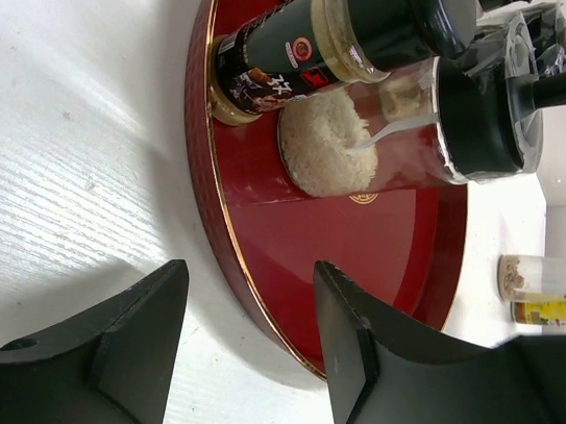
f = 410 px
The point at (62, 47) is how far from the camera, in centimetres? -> I'd say 13.9 centimetres.
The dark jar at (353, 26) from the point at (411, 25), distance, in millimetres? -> Roughly 18 millimetres in a straight line.
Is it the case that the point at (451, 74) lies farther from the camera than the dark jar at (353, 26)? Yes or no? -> Yes.
